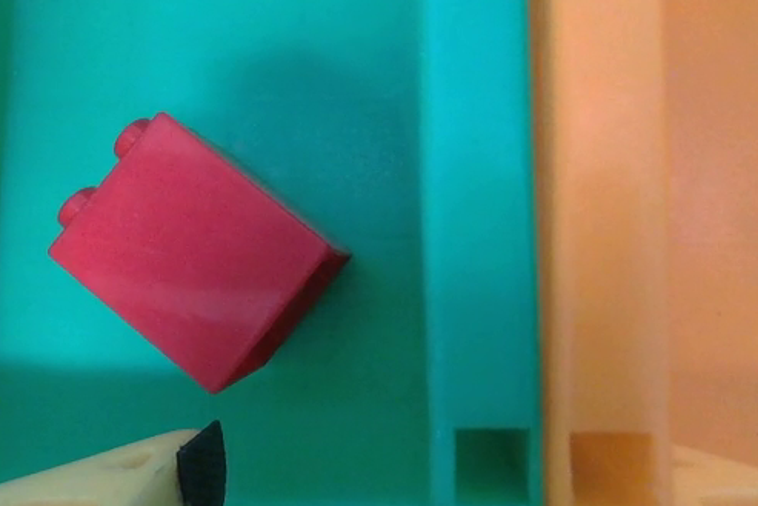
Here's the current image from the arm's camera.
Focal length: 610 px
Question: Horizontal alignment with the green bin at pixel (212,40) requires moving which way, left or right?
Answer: Left

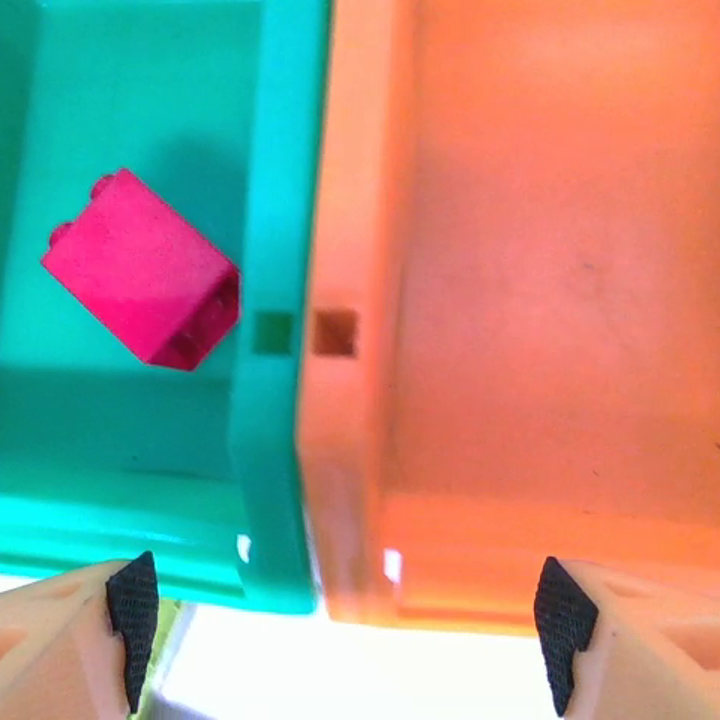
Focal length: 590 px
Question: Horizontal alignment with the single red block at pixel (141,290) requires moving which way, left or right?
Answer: Left

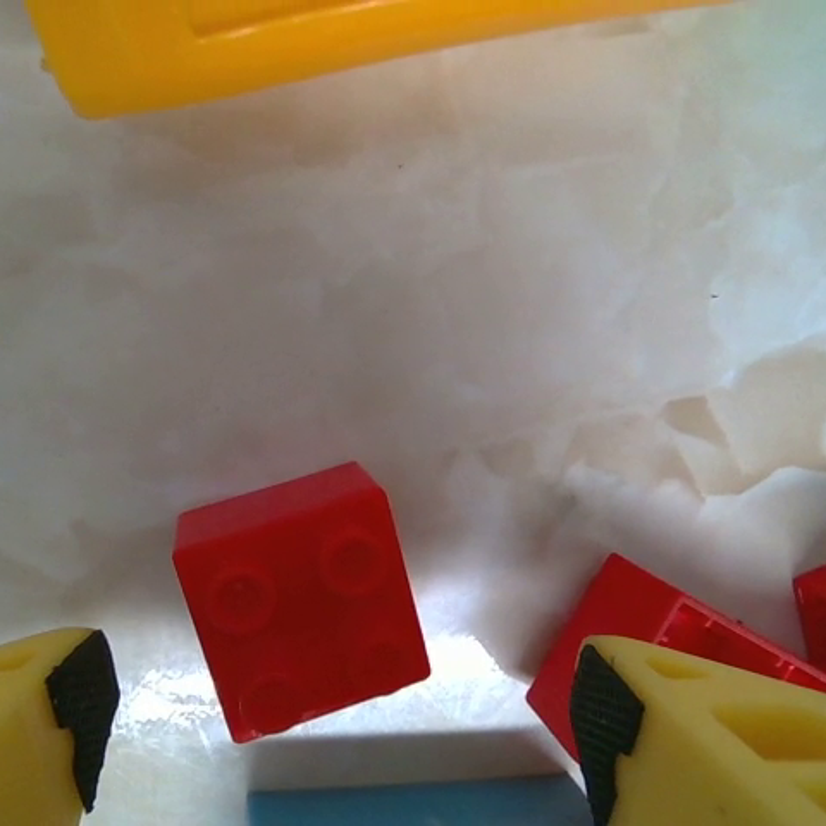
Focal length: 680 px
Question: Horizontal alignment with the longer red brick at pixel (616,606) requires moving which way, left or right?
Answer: Right

